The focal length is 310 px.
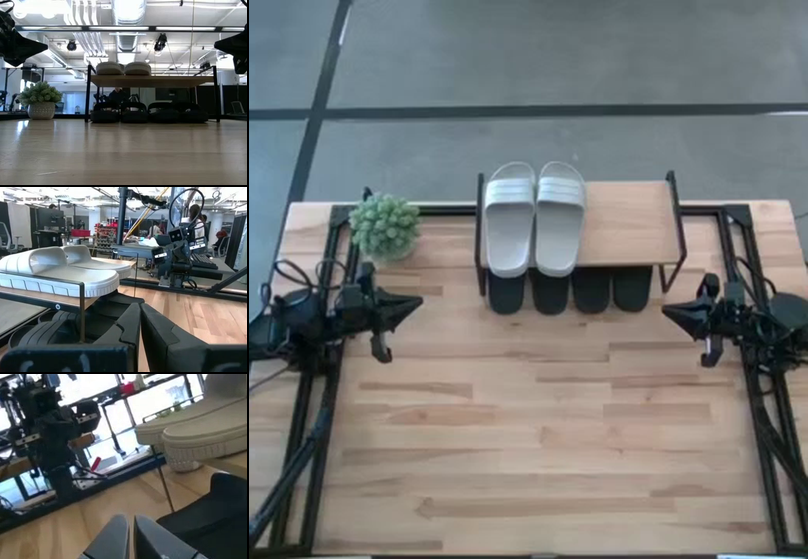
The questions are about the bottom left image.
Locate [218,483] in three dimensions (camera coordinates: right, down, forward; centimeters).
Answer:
(15.2, 2.7, 50.3)

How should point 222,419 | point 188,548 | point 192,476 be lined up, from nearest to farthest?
point 188,548, point 222,419, point 192,476

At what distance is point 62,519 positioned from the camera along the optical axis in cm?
70.2

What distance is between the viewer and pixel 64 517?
714 mm

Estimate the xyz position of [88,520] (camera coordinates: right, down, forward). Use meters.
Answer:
(-0.074, 0.114, 0.639)

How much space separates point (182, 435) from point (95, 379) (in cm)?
426.5

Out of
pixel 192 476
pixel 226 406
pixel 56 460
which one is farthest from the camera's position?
pixel 56 460

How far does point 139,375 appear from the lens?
4.41 m

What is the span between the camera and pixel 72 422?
0.57 metres

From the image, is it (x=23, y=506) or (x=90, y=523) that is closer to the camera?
(x=90, y=523)

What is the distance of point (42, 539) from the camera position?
62.9 cm

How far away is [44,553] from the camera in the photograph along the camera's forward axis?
0.56m

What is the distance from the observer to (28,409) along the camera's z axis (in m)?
0.60

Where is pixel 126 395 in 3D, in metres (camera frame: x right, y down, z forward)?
(0.034, -1.001, 4.374)

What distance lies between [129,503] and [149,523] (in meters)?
0.56

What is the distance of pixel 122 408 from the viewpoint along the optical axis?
4322mm

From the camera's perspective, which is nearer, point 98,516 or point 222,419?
point 222,419

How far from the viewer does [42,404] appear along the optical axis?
60.4 centimetres

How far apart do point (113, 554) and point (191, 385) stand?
4699 mm

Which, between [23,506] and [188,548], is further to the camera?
[23,506]

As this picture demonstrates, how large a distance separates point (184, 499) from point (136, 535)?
490 millimetres

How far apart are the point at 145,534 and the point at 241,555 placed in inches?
11.14

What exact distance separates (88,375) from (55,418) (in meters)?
3.96
